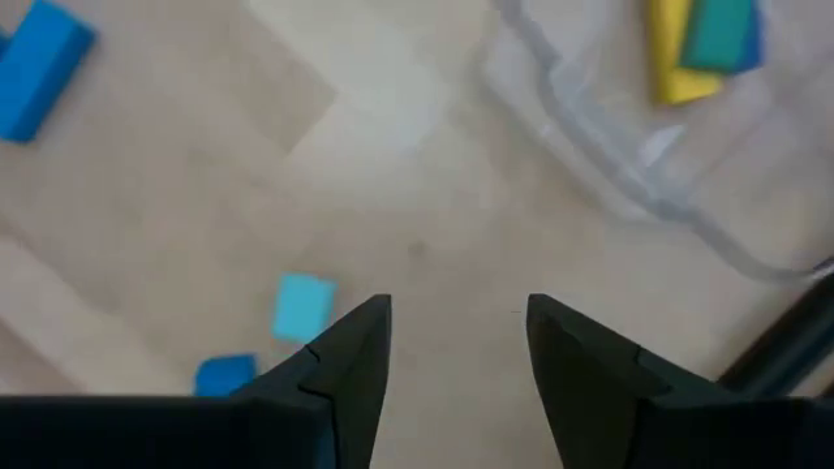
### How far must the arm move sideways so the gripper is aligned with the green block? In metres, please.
Right: 0.133 m

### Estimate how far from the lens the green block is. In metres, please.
About 0.215 m

